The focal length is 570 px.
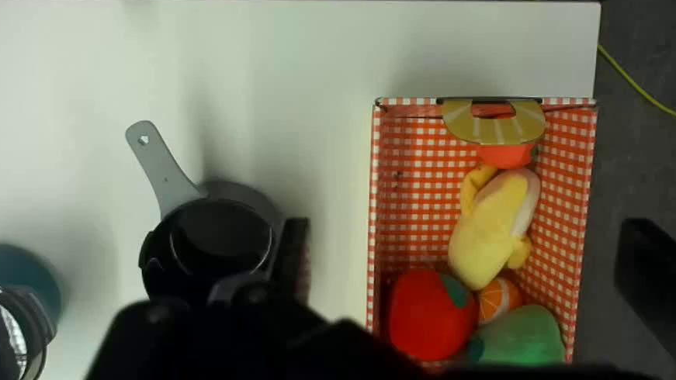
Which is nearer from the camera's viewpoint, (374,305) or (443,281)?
(374,305)

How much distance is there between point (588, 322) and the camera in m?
1.499

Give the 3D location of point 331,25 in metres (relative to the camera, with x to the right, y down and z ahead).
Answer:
(-0.005, -0.145, 0.497)

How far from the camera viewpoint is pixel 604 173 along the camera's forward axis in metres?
1.386

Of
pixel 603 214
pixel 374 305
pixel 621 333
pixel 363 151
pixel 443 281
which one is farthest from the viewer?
pixel 621 333

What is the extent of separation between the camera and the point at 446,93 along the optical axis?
52.2 centimetres

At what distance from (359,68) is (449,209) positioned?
15.7 centimetres

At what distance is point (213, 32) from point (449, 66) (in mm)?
213

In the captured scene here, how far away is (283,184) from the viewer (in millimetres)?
529

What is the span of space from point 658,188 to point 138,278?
1324 mm

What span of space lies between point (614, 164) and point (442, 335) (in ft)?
3.572

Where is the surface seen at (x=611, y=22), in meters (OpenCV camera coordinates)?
(0.632, -0.389, 1.287)

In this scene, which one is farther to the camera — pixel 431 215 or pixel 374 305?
pixel 431 215

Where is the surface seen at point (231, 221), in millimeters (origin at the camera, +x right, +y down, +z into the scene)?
(-98, 29, 533)

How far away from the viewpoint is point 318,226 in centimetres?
54.4

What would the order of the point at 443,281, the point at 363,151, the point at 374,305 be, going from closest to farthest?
the point at 374,305 → the point at 443,281 → the point at 363,151

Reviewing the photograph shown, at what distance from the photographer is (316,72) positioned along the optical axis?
0.506m

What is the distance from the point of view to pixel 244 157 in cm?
51.9

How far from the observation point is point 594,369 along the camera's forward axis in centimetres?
9.7

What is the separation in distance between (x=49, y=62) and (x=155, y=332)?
0.452 metres

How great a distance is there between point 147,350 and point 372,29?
44.1 centimetres

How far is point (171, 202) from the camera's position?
17.63 inches

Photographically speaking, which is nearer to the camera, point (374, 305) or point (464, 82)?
point (374, 305)
